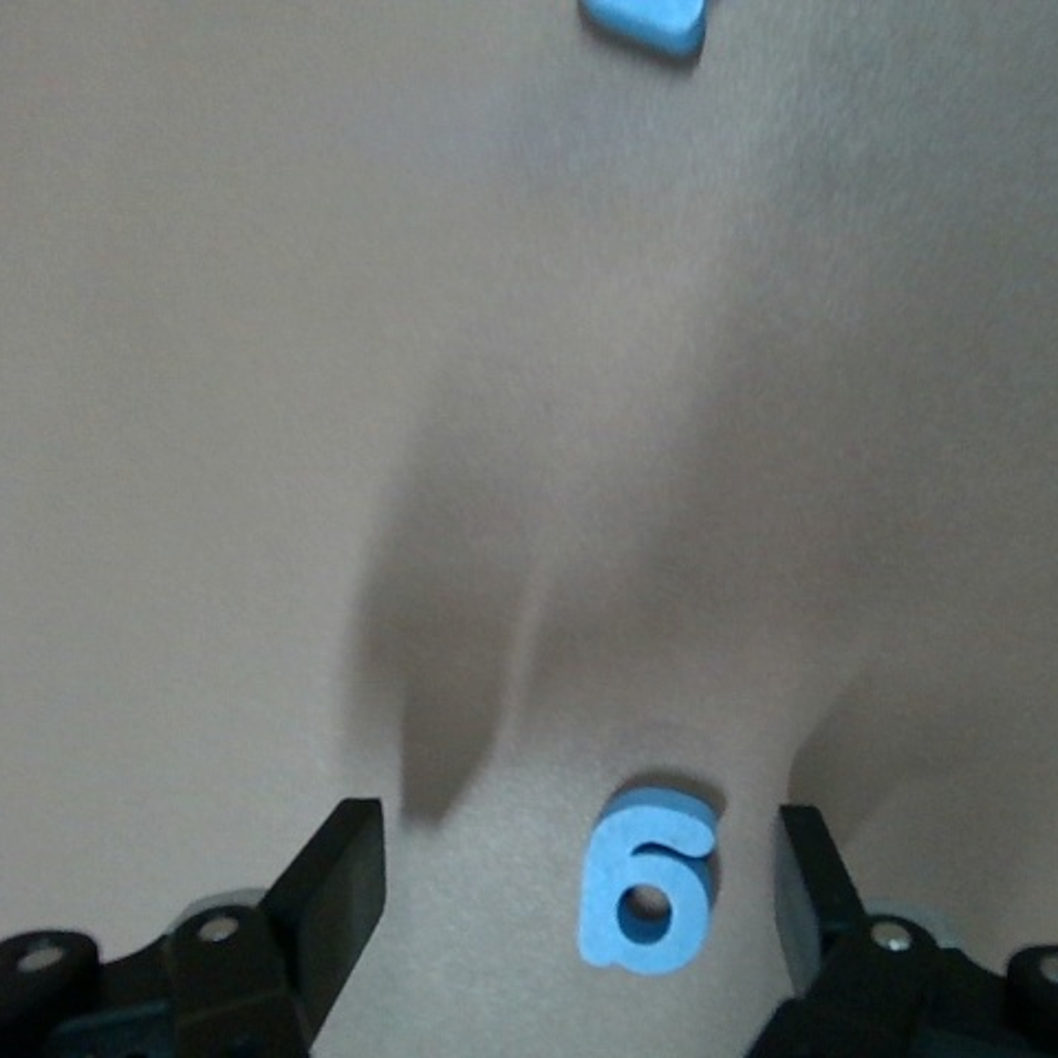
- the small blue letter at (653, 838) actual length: 3cm
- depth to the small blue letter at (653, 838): 15cm
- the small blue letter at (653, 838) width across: 2cm
